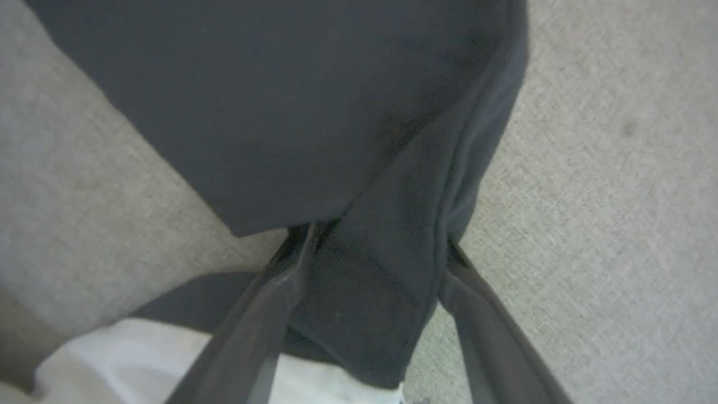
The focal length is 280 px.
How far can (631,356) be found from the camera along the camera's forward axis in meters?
0.10

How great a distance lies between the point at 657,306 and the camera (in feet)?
0.34

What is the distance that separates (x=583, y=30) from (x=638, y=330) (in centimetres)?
11.5

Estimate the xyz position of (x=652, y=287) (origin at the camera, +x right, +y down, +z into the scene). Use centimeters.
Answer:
(11.5, 3.4, 10.2)

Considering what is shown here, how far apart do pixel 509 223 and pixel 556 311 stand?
3.9 cm

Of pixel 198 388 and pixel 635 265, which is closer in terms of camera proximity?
pixel 198 388

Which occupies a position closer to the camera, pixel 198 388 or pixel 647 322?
pixel 198 388

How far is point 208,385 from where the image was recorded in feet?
0.17

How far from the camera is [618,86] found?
91mm

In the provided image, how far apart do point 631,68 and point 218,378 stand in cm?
15.2

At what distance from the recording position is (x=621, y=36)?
9.0cm

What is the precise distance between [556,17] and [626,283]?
98mm

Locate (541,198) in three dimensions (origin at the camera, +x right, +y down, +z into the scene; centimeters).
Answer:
(6.1, 0.0, 9.0)

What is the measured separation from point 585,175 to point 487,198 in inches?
1.45

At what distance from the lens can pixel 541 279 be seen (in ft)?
0.30

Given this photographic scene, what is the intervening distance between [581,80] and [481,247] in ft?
0.21

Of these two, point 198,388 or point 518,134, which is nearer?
point 198,388

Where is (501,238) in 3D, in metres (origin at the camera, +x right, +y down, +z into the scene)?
(0.047, 0.012, 0.089)

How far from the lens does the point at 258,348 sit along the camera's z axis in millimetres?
64

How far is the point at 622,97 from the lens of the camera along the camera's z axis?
9.1cm

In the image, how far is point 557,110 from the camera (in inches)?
3.45
